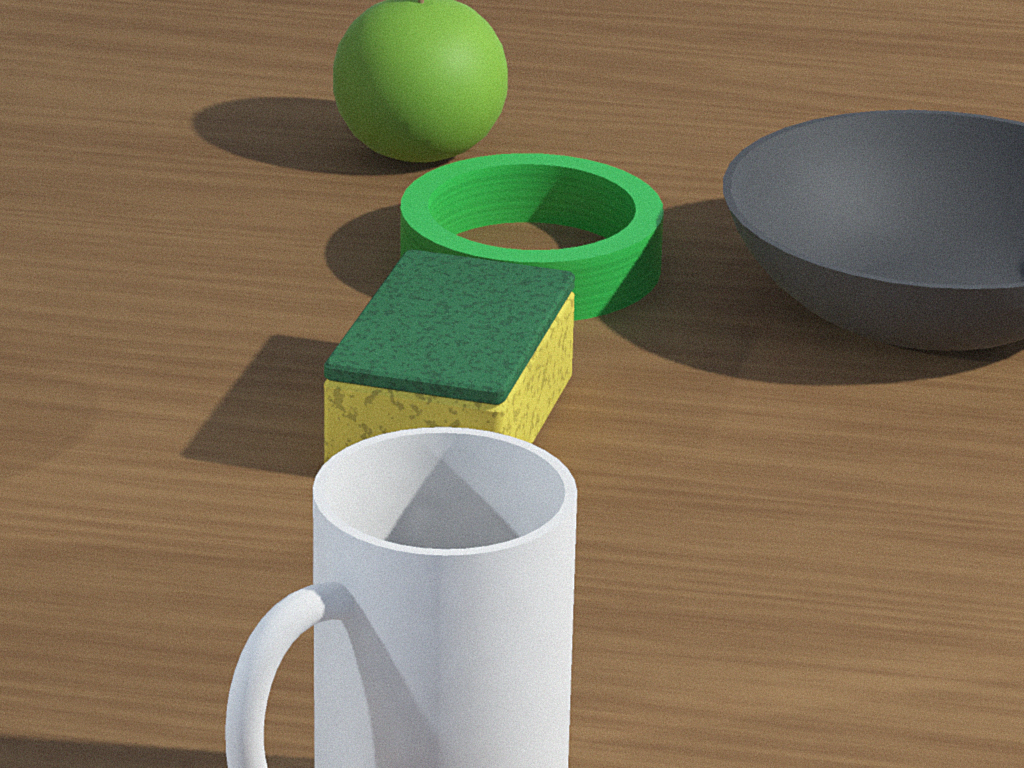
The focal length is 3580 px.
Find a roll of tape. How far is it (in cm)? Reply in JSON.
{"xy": [549, 201], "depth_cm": 134.6}
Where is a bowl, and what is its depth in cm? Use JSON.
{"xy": [892, 223], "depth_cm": 133.1}
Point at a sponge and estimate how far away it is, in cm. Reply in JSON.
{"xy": [452, 351], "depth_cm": 116.3}
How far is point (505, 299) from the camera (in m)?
1.20
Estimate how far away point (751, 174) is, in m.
1.30
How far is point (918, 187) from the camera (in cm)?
133.7
